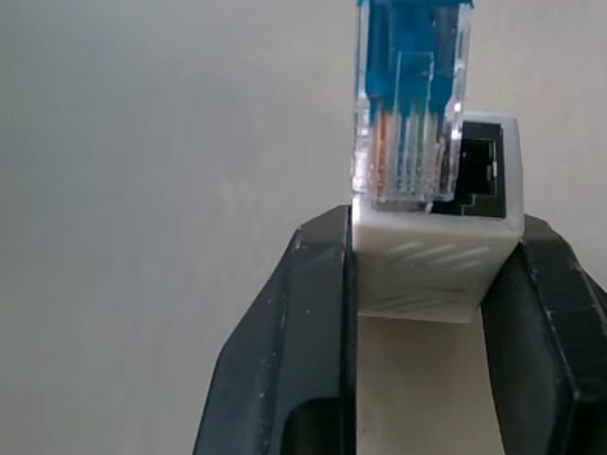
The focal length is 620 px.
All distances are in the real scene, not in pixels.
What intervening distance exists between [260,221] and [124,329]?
1.10 inches

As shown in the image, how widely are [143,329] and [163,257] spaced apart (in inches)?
0.49

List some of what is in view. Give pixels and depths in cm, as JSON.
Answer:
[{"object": "tiny white plastic coupler", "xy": [435, 243], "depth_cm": 7.6}]

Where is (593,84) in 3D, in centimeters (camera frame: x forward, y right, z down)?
(11.5, 5.8, -2.8)

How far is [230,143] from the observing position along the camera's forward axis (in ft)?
0.370

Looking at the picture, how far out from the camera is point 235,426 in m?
0.063

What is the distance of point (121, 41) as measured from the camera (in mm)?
122

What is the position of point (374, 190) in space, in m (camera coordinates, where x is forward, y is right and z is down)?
(0.074, 0.009, -0.005)

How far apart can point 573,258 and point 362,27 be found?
3.9cm

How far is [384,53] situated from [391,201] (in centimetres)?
1.8

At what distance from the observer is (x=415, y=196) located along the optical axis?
7.3 cm

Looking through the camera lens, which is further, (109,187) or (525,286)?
(109,187)

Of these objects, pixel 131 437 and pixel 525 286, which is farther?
pixel 131 437

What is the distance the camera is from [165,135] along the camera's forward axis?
0.114 metres

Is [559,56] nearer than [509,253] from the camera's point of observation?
No

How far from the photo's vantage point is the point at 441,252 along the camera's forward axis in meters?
0.078

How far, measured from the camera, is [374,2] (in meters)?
0.067

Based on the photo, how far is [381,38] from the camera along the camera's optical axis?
6.8cm
